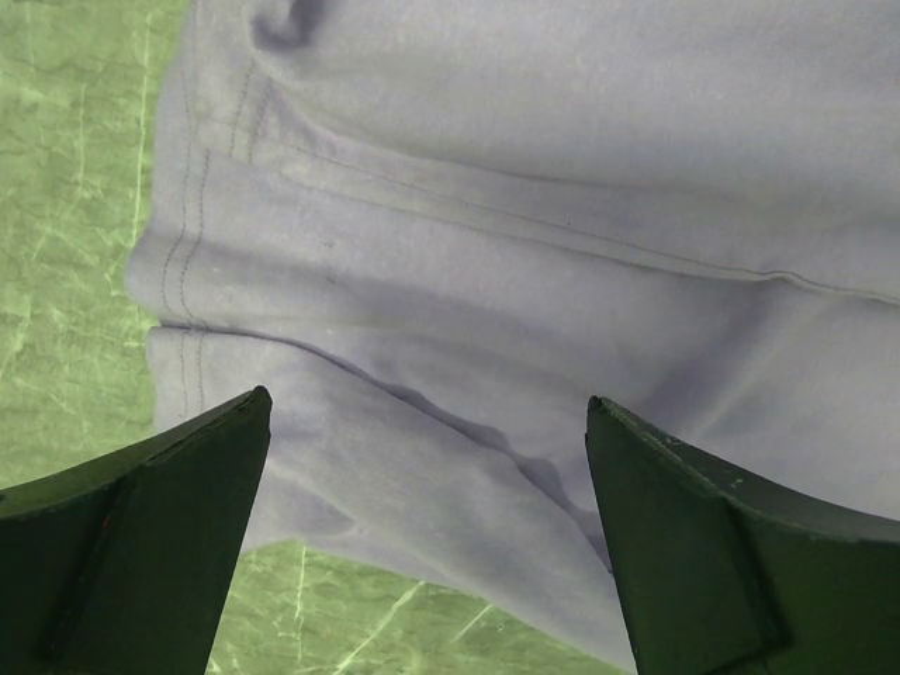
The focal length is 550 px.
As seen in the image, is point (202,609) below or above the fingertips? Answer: Below.
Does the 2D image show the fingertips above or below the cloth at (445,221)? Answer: Below.
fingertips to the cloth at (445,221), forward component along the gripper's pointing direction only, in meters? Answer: About 0.071 m.
